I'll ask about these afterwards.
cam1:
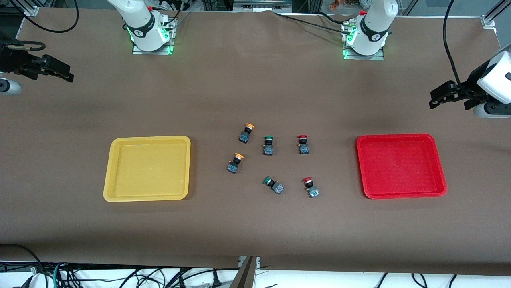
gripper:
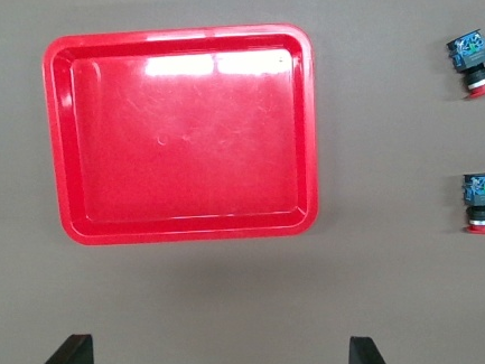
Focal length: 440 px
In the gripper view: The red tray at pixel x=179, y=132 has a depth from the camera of 23.0 in.
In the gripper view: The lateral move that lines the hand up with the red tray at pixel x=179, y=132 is 3.3 in left.
